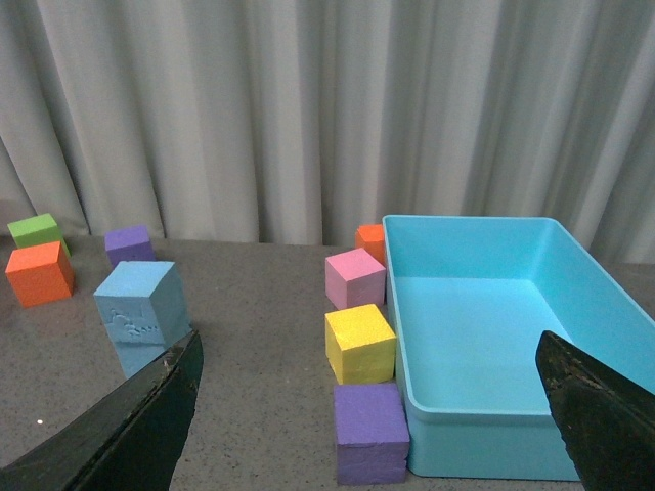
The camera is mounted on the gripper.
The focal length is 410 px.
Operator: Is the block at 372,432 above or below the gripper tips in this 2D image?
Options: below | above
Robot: below
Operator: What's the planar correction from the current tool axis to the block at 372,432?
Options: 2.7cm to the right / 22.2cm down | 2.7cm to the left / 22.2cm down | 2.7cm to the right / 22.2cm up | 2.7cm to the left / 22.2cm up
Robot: 2.7cm to the right / 22.2cm down
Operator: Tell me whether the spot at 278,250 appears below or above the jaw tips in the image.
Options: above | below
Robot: above
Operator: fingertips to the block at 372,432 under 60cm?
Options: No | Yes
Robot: Yes
